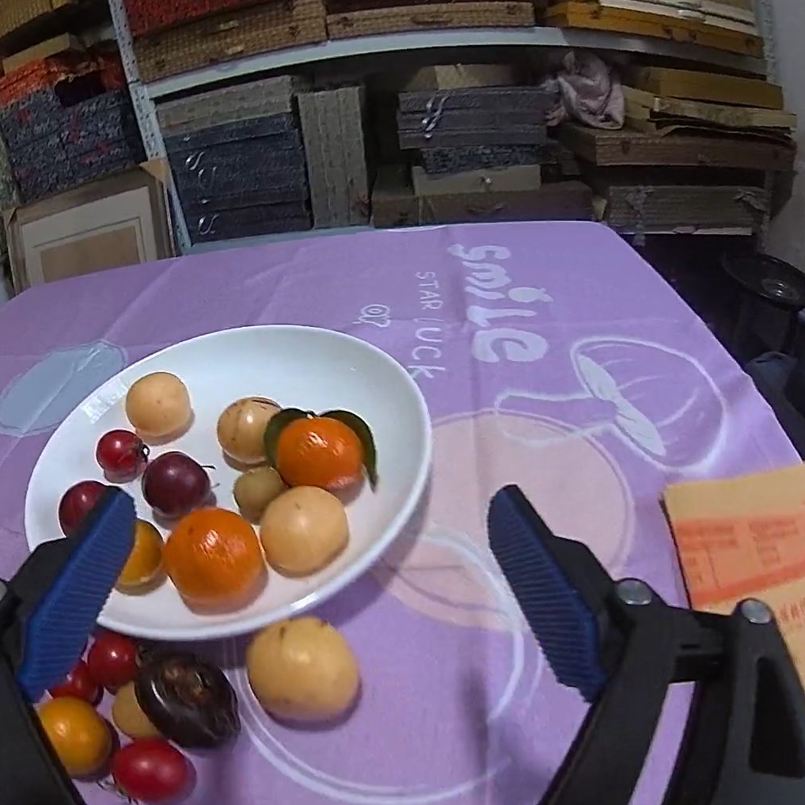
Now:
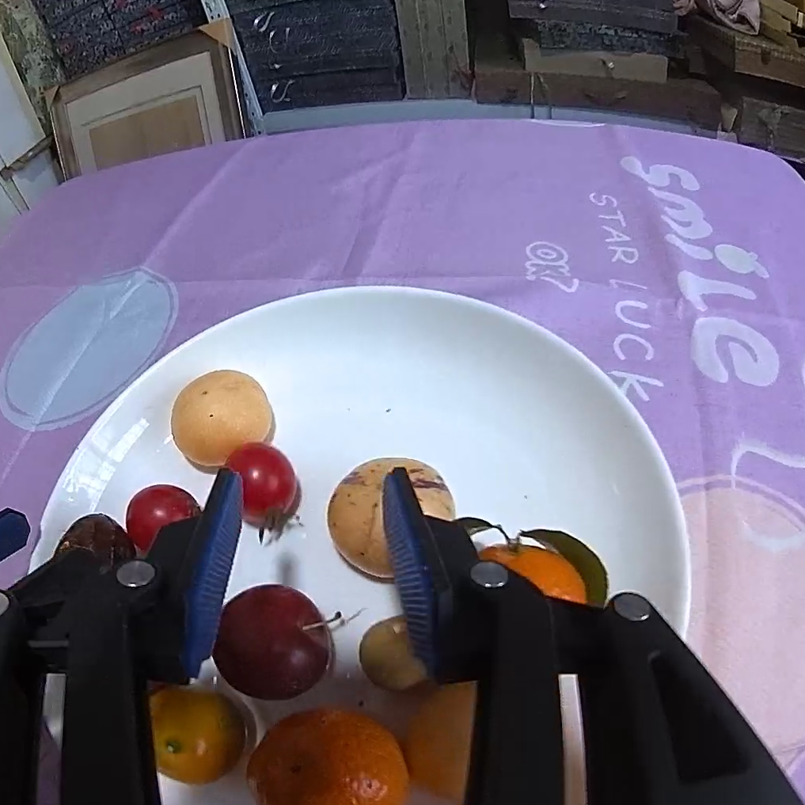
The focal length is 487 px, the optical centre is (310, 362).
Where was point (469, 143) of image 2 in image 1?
[337, 251]
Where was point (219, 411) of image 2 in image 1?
[156, 392]
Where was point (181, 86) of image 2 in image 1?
[123, 217]
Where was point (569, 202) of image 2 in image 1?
[399, 279]
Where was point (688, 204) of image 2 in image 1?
[495, 268]
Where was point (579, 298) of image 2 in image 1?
[390, 330]
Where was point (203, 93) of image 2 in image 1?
[141, 224]
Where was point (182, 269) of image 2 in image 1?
[130, 339]
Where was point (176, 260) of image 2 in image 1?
[127, 334]
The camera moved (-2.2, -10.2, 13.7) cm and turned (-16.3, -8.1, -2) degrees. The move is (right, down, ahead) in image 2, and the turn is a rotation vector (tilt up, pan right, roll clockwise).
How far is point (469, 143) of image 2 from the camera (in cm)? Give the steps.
In image 1: (337, 251)
Lens distortion: too large to triangulate
Depth ≈ 39.1 cm
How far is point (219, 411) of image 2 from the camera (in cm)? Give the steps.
In image 1: (156, 392)
Lens distortion: small
Corrected for the turn = (156, 392) rotated by (16.3, 8.1, 2) degrees = (228, 249)
Disparity in y = 249 - 411 = -162 px
Pixels from centre = 249 - 362 = -113 px
Depth = (focal length × move down - pixels from centre × move ahead) / disparity = (487 × (-10.2) - (-113) × 13.7) / (-162) = (-4967.4 - (-1548.1)) / (-162) = -3419.3 / (-162) = 21.1 cm
